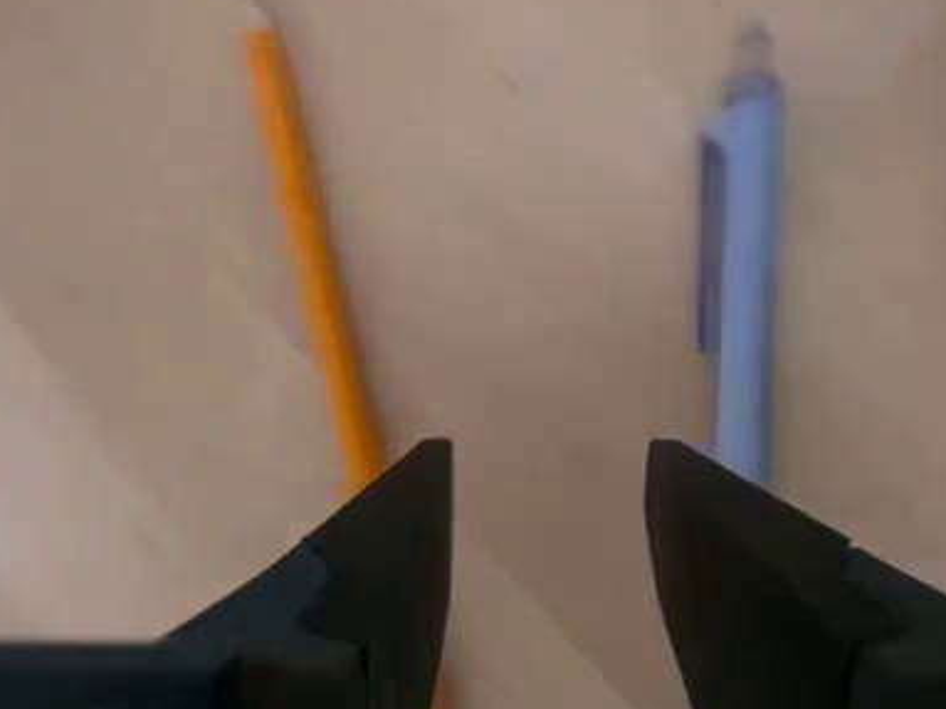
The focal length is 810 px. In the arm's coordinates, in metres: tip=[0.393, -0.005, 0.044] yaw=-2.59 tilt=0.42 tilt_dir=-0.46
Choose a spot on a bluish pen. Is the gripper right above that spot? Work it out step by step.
Bluish pen: at (737, 260)
Spot straight below the gripper: (600, 421)
Gap right in the image ≈ 0.027 m
Gap up in the image ≈ 0.033 m
Image right, in the arm's axes = (cos(yaw), sin(yaw)) = (cos(-2.59), sin(-2.59)) = (-0.852, -0.524)
Image up, in the arm's axes = (-sin(yaw), cos(yaw)) = (0.524, -0.852)
Move = gap right · image right + gap up · image up = 0.027 · (-0.852, -0.524) + 0.033 · (0.524, -0.852) = (-0.006, -0.042) m
New position = tip + move = (0.393, -0.005) + (-0.006, -0.042) = (0.387, -0.047) m
Distance to move = √((-0.006)² + (-0.042)²) = 0.042 m
Lined up (within 0.02 m)? 0.042 ≥ 0.02, so no
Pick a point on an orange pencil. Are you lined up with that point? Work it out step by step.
Orange pencil: at (312, 260)
Spot straight below the gripper: (600, 421)
Gap right in the image ≈ -0.061 m
Gap up in the image ≈ 0.034 m
Image right, in the arm's axes = (cos(yaw), sin(yaw)) = (cos(-2.59), sin(-2.59)) = (-0.852, -0.524)
Image up, in the arm's axes = (-sin(yaw), cos(yaw)) = (0.524, -0.852)
Move = gap right · image right + gap up · image up = -0.061 · (-0.852, -0.524) + 0.034 · (0.524, -0.852) = (0.070, 0.003) m
New position = tip + move = (0.393, -0.005) + (0.070, 0.003) = (0.463, -0.002) m
Distance to move = √(0.070² + 0.003²) = 0.070 m
Lined up (within 0.02 m)? 0.070 ≥ 0.02, so no
